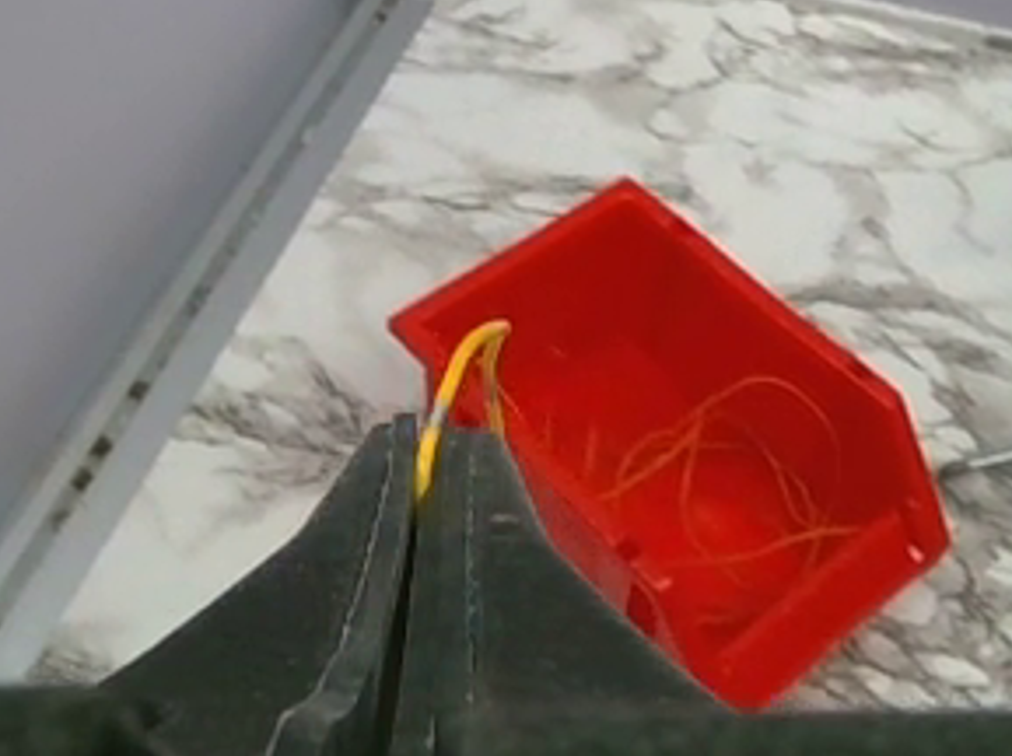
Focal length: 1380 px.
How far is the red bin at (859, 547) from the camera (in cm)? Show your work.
Actual size ≈ 18.4 cm
Opposite edges: (524, 239), (864, 625)
Size in the image = √((864 - 524)² + (625 - 239)²) = 514 px
Distance from the camera = focal length · actual size / size in the image = 1380 · 18.4 / 514 = 49.4 cm
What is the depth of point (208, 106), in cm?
65.3
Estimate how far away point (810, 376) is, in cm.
49.8
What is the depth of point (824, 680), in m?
0.491
